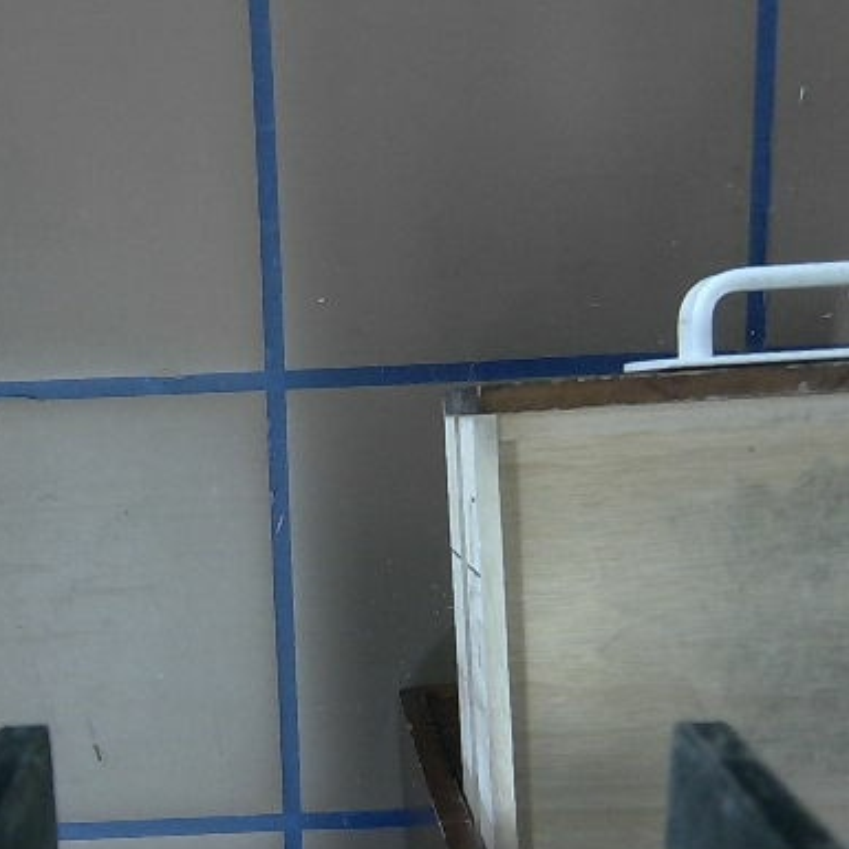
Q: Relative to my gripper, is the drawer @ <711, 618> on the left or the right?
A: right
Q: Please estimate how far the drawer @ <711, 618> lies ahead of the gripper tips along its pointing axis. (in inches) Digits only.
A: 9.5
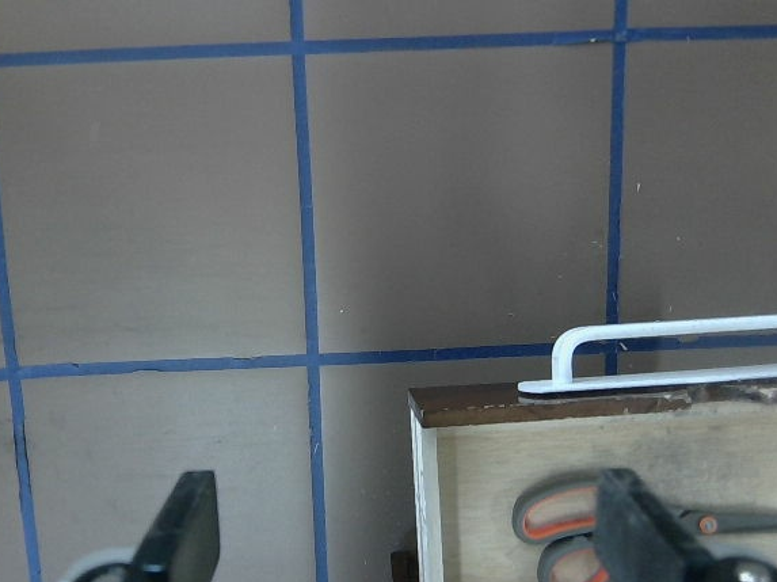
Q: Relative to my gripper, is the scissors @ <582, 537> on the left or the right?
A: right
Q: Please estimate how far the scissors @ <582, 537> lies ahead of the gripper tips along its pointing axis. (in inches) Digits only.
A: 8.2
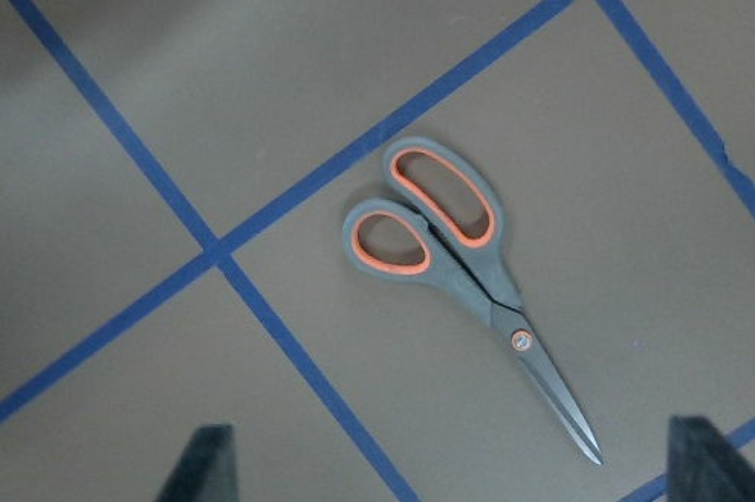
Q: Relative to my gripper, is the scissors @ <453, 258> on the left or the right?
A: right
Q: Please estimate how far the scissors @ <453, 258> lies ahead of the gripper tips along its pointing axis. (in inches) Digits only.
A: 8.0
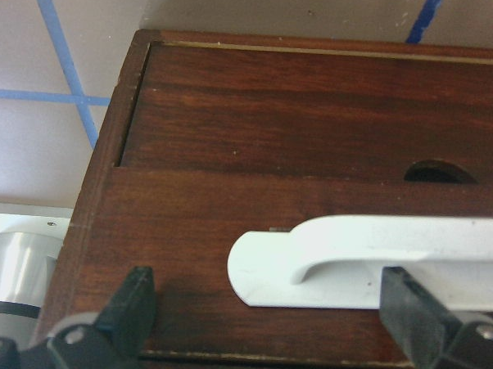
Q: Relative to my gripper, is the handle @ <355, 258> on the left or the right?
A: right
